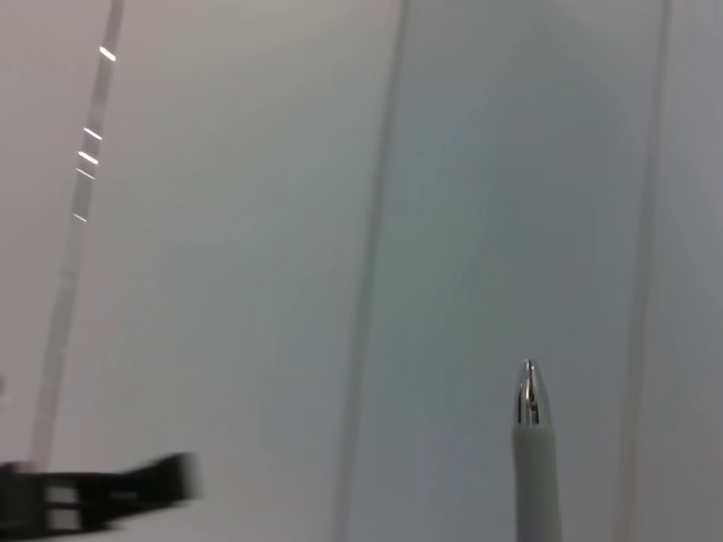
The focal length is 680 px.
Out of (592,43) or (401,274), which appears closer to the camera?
(592,43)

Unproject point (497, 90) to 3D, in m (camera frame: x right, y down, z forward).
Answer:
(0.143, -0.204, 0.768)

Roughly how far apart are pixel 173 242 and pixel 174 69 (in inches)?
7.89

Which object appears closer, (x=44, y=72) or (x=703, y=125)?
(x=703, y=125)

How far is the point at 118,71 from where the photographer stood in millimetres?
766

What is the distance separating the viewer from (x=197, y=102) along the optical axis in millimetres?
813

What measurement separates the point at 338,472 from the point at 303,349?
16.5 cm

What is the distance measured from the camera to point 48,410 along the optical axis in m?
0.74

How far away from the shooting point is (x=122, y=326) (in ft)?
2.52

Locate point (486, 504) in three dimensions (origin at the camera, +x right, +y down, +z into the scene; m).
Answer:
(0.113, 0.223, 0.662)

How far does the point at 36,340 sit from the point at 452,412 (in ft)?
1.46

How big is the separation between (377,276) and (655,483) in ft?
1.49

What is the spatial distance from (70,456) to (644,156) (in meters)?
0.65

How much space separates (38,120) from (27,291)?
7.11 inches

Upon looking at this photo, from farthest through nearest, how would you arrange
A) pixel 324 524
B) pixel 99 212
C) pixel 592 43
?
pixel 324 524 → pixel 99 212 → pixel 592 43

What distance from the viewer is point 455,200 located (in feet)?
2.60

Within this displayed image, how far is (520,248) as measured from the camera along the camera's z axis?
27.25 inches

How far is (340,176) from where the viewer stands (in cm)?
91.3

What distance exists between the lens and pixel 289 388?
85.5 centimetres

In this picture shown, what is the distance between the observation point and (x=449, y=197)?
2.642ft

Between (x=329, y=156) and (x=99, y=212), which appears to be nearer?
(x=99, y=212)

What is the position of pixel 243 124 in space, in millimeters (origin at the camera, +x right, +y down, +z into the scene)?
(-155, -182, 843)

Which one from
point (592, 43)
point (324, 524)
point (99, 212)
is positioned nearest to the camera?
point (592, 43)
